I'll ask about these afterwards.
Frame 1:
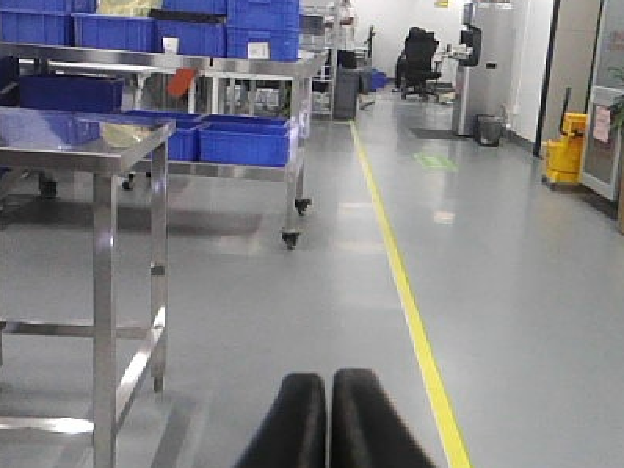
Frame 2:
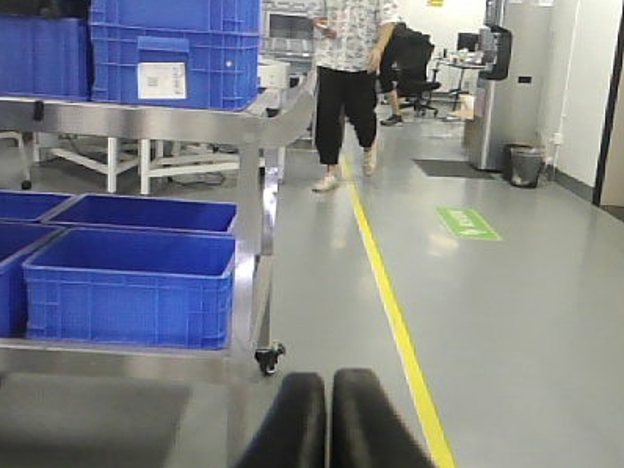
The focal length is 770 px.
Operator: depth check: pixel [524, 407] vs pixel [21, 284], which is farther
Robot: As for pixel [524, 407] and pixel [21, 284], the farther away is pixel [524, 407].
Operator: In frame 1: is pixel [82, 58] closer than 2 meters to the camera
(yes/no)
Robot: no
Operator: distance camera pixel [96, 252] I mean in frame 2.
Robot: Seen from the camera, pixel [96, 252] lies at a depth of 1.85 meters.
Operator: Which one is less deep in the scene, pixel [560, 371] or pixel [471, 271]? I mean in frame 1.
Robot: Pixel [560, 371] and pixel [471, 271] differ in depth, and the closer of them is pixel [560, 371].
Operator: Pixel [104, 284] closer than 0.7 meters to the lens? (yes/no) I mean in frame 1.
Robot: no
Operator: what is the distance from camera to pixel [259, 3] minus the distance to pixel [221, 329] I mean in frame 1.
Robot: The camera's distance to pixel [259, 3] is greater than its distance to pixel [221, 329] by 0.89 meters.
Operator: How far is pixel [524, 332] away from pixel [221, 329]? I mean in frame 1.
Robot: Pixel [221, 329] lies at a distance from pixel [524, 332] of about 1.09 meters.
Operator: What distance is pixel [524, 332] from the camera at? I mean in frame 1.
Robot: The distance from the camera to pixel [524, 332] comes out to 2.81 meters.
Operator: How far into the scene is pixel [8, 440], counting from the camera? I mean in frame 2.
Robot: Pixel [8, 440] appears at a camera distance of 1.91 meters.
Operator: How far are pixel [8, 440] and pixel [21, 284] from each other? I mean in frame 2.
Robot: Going straight from pixel [8, 440] to pixel [21, 284] covers 0.54 meters.
